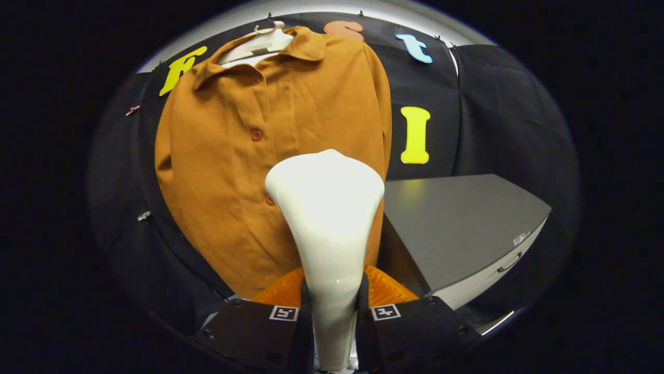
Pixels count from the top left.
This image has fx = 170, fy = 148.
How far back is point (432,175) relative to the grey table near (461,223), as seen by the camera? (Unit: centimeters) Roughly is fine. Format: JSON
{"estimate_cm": 59}
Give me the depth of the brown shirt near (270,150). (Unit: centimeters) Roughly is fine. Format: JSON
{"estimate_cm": 21}
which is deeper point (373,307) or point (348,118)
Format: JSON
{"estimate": "point (348,118)"}
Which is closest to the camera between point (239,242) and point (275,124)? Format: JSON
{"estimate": "point (275,124)"}
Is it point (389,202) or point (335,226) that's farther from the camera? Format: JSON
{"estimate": "point (389,202)"}
